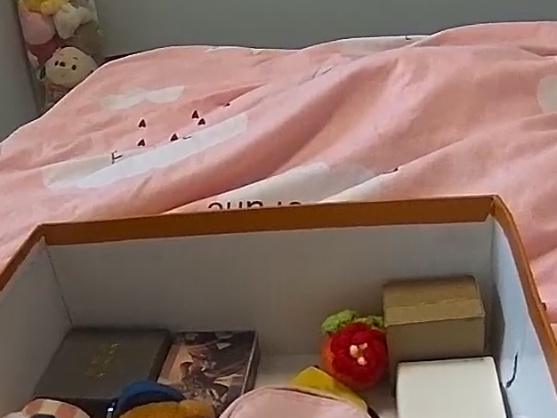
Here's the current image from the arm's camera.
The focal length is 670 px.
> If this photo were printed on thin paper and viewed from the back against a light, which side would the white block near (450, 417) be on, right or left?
left
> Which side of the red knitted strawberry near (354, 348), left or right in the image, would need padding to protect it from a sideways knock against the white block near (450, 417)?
right
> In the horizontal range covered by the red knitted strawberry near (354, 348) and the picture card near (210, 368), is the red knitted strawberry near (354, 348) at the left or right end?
right
